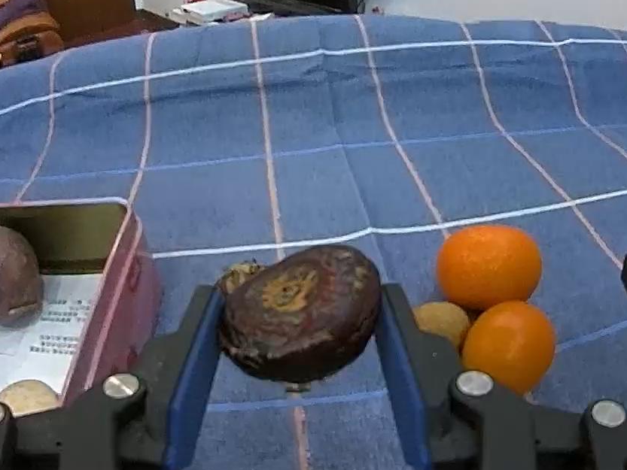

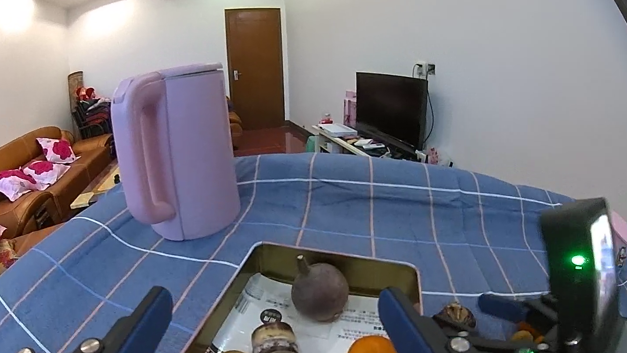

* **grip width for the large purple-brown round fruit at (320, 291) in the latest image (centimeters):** 5
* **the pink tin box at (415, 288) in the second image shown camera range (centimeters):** 19
